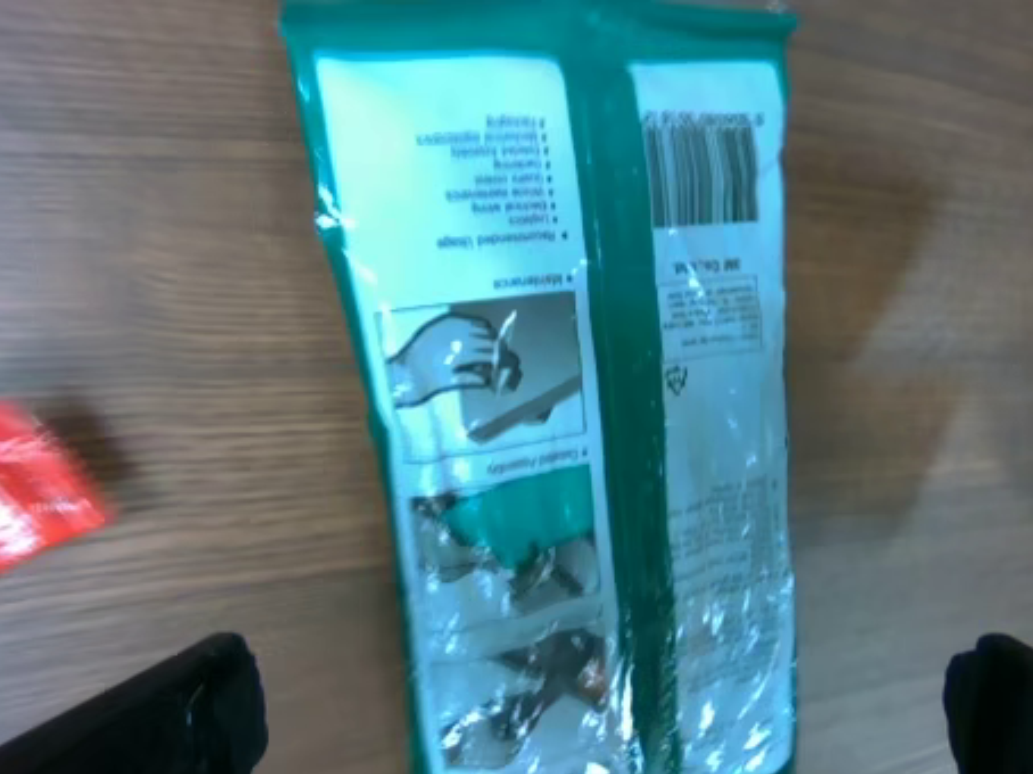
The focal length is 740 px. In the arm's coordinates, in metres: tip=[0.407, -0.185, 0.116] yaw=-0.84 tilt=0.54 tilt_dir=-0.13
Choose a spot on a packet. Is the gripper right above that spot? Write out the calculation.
Packet: at (567, 433)
Spot straight below the gripper: (441, 499)
Offset right in the picture ~ 0.033 m
Offset up in the picture ~ 0.016 m
Picture right, in the arm's axes = (cos(yaw), sin(yaw)) = (cos(-0.84), sin(-0.84)) = (0.667, -0.745)
Picture up, in the arm's axes = (-sin(yaw), cos(yaw)) = (0.745, 0.667)
Move = offset right * picture right + offset up * picture up = 0.033 * (0.667, -0.745) + 0.016 * (0.745, 0.667) = (0.034, -0.014) m
Goal = tip + move = (0.407, -0.185) + (0.034, -0.014) = (0.441, -0.199) m
Distance to move = sqrt(0.034**2 + (-0.014)**2) = 0.037 m
Lined up (within 0.02 m)? 0.037 >= 0.02, so no
